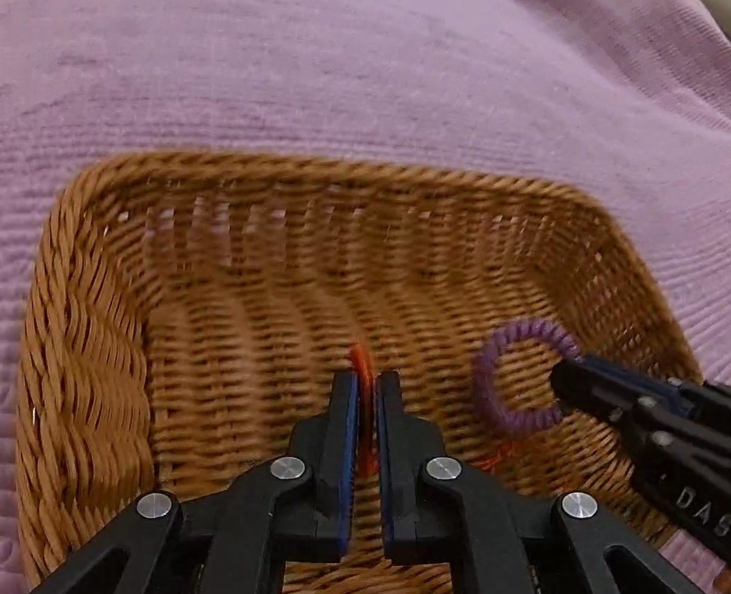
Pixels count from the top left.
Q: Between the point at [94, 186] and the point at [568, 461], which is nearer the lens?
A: the point at [94, 186]
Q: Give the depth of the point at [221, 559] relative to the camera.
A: about 5.3 centimetres
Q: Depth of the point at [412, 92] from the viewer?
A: about 37.8 centimetres
